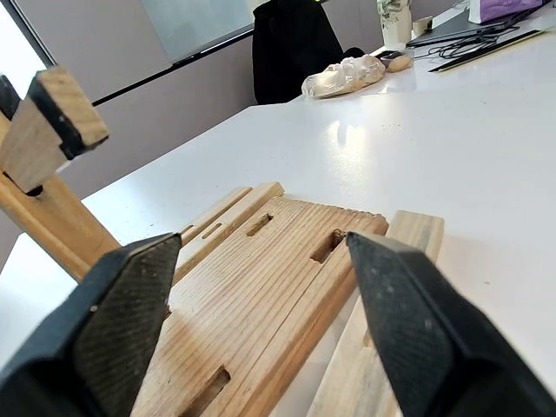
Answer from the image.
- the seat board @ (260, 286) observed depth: 0.20m
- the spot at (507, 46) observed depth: 0.49m
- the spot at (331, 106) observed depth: 0.59m
